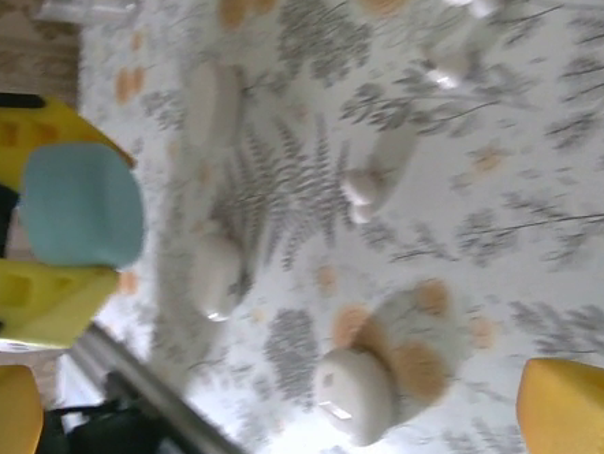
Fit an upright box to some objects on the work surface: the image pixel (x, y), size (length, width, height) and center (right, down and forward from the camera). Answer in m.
- white round container: [353, 390], [0.042, 0.039, 0.022], [0.030, 0.083, 0.283] m

